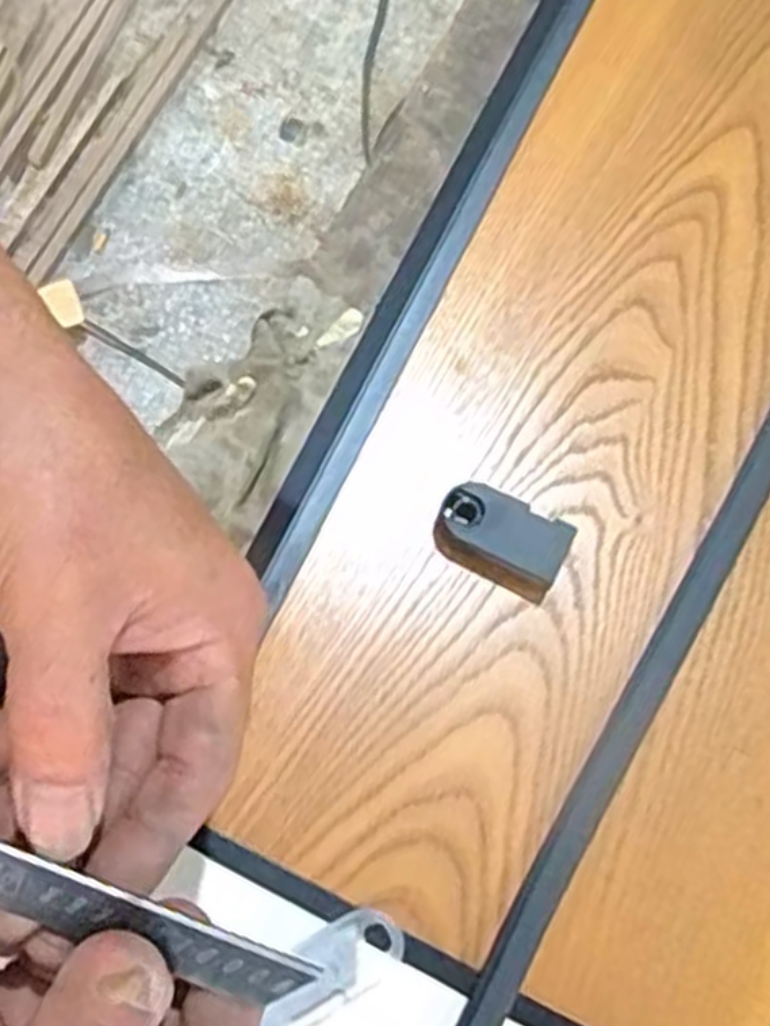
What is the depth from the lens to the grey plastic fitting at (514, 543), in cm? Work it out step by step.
Edge pixels: (439, 509), (560, 569)
Physical size across the line of sight ≈ 5.2 cm
Apparent size = sqrt((560 - 439)^2 + (569 - 509)^2) = 135 px
Focal length ≈ 1020 px
Depth = focal length * physical size / apparent size = 1020 * 5.2 / 135 = 39.3 cm
